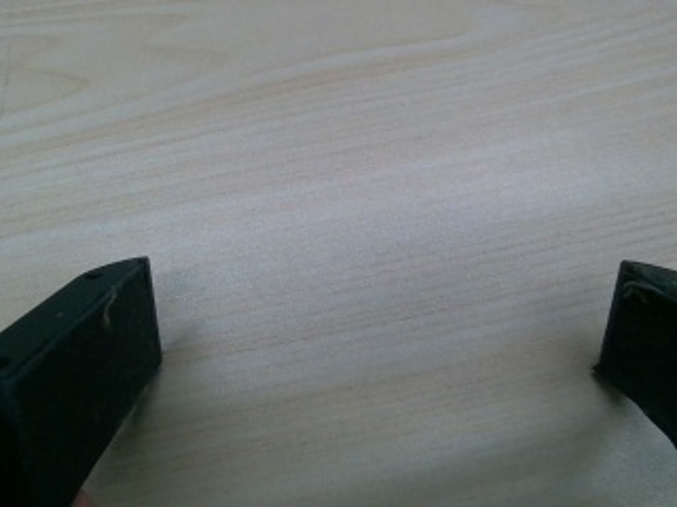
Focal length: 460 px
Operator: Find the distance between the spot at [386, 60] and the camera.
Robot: 13.7 cm.
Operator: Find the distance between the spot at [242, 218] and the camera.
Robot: 11.8 cm.
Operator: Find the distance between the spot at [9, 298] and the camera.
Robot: 11.1 cm.
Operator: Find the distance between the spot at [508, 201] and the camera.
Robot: 11.9 cm.
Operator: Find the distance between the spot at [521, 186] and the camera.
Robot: 12.0 cm.
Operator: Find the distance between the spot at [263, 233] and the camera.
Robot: 11.7 cm.
